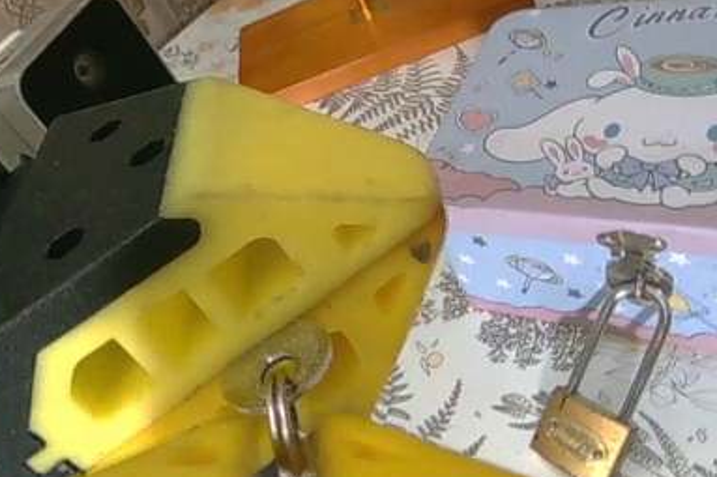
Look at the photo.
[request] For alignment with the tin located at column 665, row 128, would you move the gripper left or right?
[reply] Looks like right.
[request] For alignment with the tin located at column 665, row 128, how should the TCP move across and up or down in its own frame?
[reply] To center the tin located at column 665, row 128 on the tool axis, the gripper moves 0.142 m to the right and 0.026 m down.
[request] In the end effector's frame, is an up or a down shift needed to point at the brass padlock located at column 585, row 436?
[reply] In the end effector's frame, the vertical direction toward the brass padlock located at column 585, row 436 is down.
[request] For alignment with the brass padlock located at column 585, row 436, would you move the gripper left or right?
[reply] Looks like right.
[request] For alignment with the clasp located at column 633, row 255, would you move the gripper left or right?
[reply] Looks like right.
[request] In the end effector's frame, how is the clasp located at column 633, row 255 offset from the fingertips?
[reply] The fingertips will meet the clasp located at column 633, row 255 after a gripper-frame move of 0.125 m to the right, 0.062 m down and 0.149 m forward.
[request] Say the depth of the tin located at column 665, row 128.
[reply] About 0.266 m from the camera.
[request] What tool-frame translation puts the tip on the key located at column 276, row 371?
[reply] That's 0.001 m to the left, 0.005 m up and 0.009 m forward.
